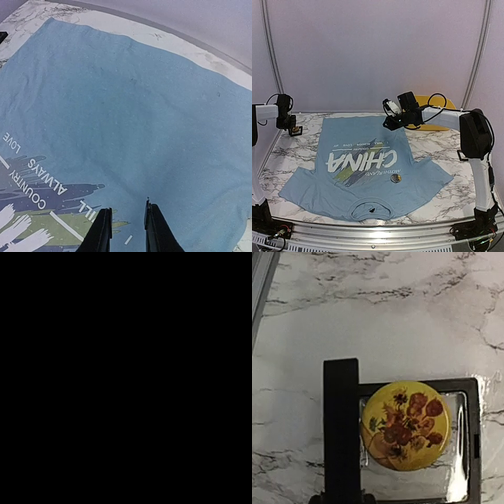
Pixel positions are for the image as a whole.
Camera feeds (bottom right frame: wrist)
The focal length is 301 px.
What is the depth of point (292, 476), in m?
0.158
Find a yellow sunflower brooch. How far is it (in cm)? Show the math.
Position in the image: (404, 425)
Edges: (406, 381), (406, 471)
Size in pixels = 471 - 381 = 90 px
Physical size ~ 4.5 cm
Distance from the camera = focal length * physical size / size in pixels = 301 * 4.5 / 90 = 15.1 cm
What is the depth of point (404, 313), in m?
0.168
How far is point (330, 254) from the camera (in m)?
0.185
